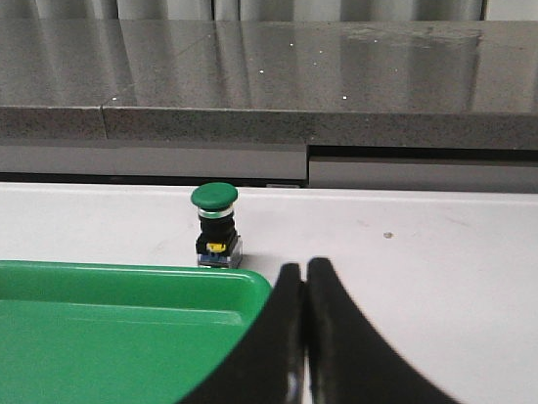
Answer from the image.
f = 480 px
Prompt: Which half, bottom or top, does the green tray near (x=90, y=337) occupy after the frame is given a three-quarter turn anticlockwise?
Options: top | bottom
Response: top

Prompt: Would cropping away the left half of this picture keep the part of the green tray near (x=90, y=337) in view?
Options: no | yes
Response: no

